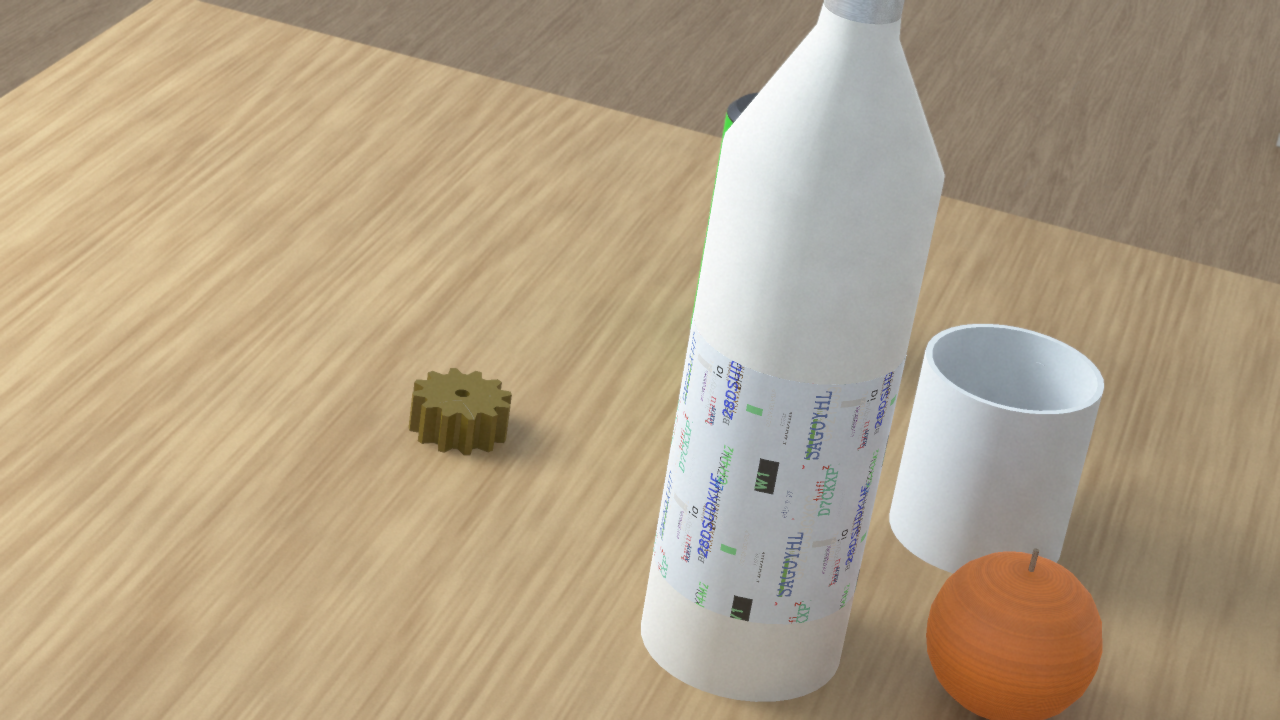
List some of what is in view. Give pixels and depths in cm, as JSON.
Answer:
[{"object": "mug", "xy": [993, 451], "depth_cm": 115.6}]

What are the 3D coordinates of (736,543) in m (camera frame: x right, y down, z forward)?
(0.039, 0.075, 1.045)

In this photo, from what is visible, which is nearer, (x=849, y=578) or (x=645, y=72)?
(x=849, y=578)

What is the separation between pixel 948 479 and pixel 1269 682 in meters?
0.169

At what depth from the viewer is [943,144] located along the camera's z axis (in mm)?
3460

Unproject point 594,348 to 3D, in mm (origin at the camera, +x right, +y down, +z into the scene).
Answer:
(-24, -6, 1331)

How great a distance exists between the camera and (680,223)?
58.09 inches

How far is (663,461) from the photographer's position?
1.241 m

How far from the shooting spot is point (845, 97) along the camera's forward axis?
968 mm

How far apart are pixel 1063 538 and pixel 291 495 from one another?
360 millimetres

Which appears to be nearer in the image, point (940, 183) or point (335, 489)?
point (940, 183)

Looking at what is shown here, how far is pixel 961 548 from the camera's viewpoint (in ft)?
3.879

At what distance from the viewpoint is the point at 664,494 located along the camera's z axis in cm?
107.8

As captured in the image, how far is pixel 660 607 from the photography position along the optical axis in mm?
1086

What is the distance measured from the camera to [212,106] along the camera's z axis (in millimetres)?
1526

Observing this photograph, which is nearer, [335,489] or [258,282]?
[335,489]

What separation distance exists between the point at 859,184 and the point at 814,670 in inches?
9.03

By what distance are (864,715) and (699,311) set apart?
0.627 feet
